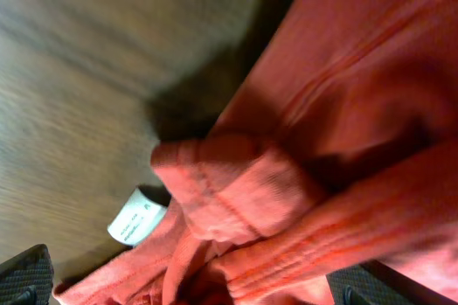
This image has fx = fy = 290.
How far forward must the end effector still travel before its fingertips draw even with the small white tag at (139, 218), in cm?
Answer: 2.4cm
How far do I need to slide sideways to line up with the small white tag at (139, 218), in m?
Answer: left: 0.021m
